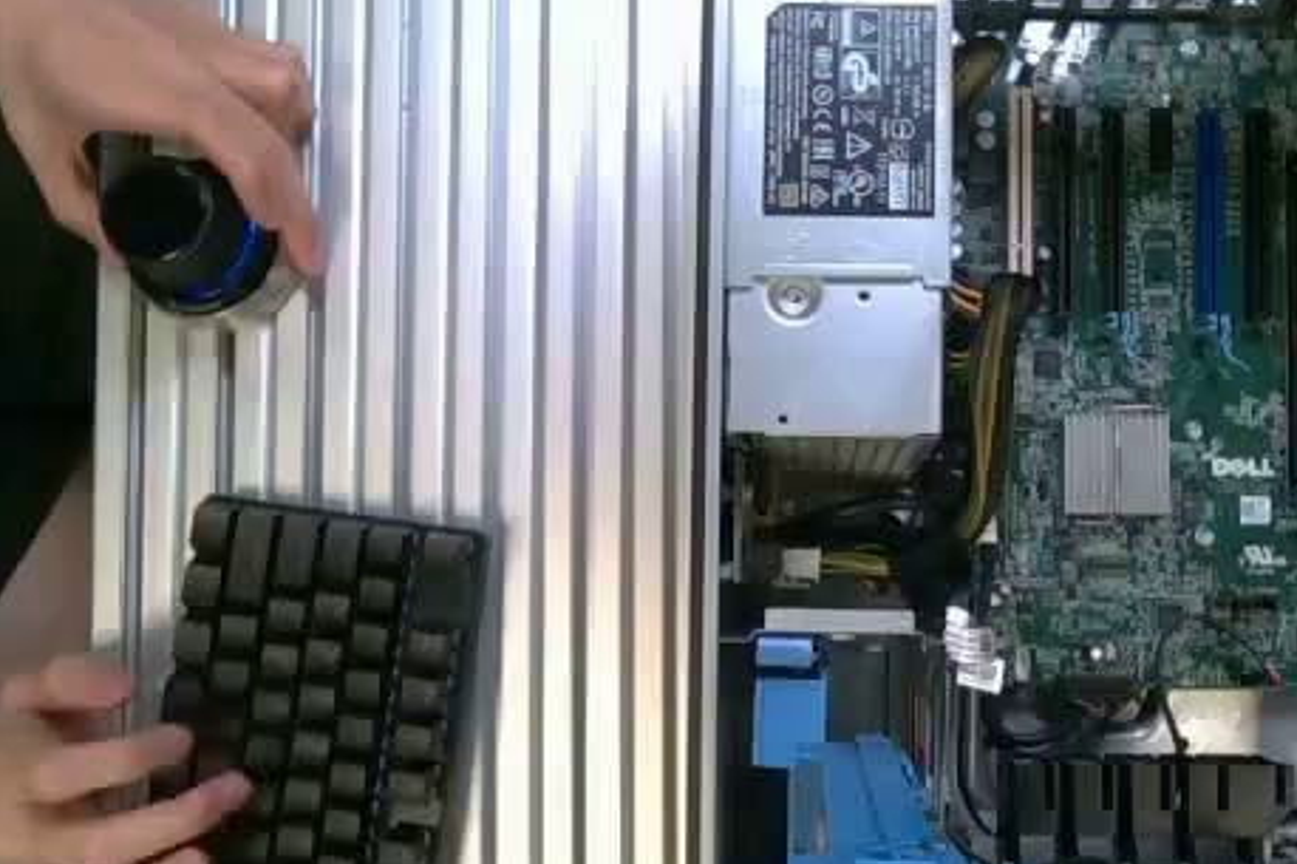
If this photo were rotated 360 degrees, which side would the keyboard near (x=276, y=825) be on, left or right?
left
If I add a logo on one half, which half makes it overlap the knob near (x=191, y=230), left or right?
left
